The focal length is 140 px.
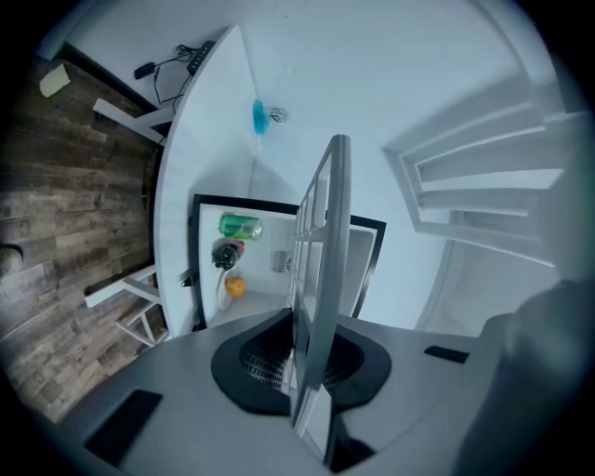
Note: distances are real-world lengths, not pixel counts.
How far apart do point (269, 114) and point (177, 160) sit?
632mm

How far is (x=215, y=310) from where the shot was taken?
0.377 m

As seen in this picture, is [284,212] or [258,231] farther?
[258,231]

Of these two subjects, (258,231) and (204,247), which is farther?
(258,231)

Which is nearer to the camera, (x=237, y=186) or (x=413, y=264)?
(x=237, y=186)

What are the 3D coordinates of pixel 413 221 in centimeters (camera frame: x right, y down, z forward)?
(90.6, -13.9, 90.4)

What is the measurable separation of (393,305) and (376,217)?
78.4 cm

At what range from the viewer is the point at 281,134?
0.705 meters

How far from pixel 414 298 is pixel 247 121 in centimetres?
177.8

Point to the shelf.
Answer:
(322,280)

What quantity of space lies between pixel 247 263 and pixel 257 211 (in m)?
0.301

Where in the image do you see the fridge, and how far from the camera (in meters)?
(269, 265), 0.534 meters

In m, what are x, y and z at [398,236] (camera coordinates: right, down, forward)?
(0.752, -0.022, 0.907)

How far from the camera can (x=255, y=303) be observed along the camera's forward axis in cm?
50.6

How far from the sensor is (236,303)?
48.3 cm

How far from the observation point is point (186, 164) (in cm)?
23.9

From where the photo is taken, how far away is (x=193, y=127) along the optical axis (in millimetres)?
220

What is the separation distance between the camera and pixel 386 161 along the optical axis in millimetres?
821

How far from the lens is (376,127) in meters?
0.617
